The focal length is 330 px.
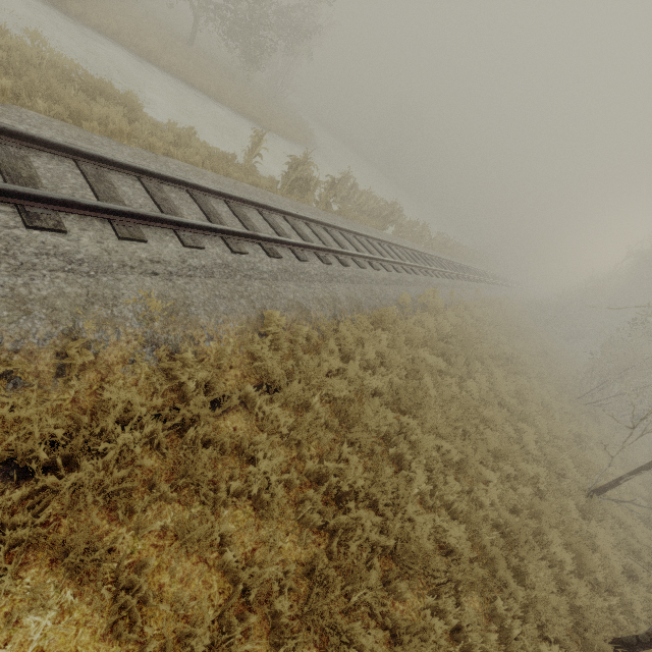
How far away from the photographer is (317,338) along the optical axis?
6.79 metres

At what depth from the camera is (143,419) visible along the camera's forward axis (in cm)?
351

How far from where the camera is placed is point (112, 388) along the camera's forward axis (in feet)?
11.0

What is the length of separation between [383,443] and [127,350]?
4.49 metres

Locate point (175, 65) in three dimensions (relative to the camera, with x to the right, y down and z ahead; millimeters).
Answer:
(-8059, -13960, 17484)

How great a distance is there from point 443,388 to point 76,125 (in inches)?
419

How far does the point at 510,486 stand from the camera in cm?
760

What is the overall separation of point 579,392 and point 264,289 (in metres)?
19.6

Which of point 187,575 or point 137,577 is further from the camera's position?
point 187,575

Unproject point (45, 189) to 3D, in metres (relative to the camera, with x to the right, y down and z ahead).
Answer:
(-3.78, -1.83, 4.39)

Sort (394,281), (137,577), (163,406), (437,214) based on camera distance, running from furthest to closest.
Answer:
(437,214) → (394,281) → (163,406) → (137,577)

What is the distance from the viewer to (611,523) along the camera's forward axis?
904 centimetres

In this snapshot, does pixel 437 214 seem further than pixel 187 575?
Yes

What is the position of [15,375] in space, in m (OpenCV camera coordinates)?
(-2.93, 0.47, 3.08)

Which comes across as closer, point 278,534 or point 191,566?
point 191,566

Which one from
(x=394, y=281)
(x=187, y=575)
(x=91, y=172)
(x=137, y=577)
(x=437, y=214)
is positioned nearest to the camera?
(x=137, y=577)

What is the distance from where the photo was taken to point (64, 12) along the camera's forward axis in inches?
525

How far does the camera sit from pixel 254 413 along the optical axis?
462cm

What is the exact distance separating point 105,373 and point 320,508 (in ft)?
9.91

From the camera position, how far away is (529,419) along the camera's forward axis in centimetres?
986

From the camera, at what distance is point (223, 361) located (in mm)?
4680

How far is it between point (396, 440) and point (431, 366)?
3.53 metres
